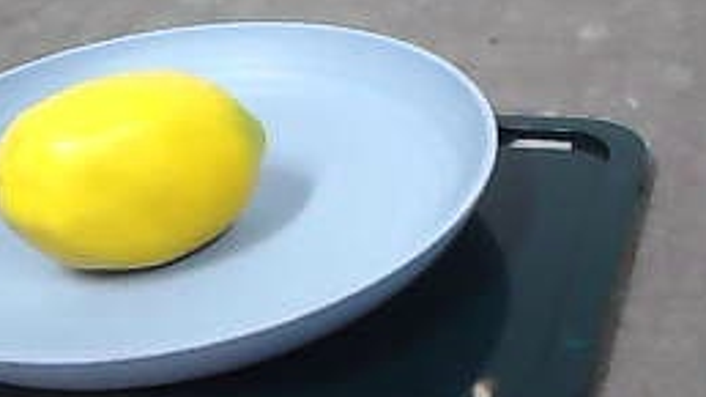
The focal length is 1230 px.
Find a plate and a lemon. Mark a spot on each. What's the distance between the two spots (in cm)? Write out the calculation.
Plate: pixel (376, 127), depth ≈ 41.8 cm
Lemon: pixel (127, 168), depth ≈ 33.8 cm
Difference in the image plane ≈ 6.5 cm
Depth difference = 41.8 − 33.8 = 8.0 cm
Straight-line distance = √(difference in the image plane² + depth difference²) = √(6.5² + 8.0²) = 10.3 cm
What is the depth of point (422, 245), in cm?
32.8
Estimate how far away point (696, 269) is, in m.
0.363
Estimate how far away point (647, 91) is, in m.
0.460
